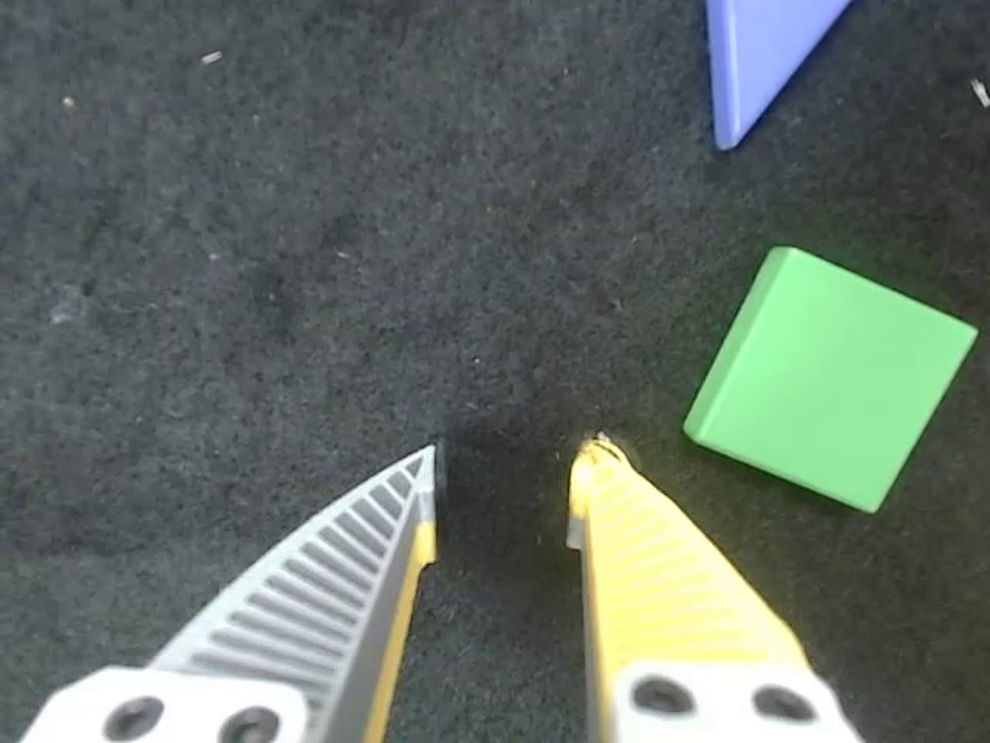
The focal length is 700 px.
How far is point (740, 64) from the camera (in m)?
0.119
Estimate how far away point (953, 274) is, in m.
0.130
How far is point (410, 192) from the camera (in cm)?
13.1
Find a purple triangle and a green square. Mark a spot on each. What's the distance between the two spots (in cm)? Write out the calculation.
Purple triangle: pixel (766, 53), depth: about 11.9 cm
Green square: pixel (828, 380), depth: about 12.7 cm
Difference in the image plane: about 5.7 cm
Depth difference = 12.7 - 11.9 = 0.8 cm
Total distance = sqrt(difference in the image plane^2 + depth difference^2) = sqrt(5.7^2 + 0.8^2) = 5.8 cm
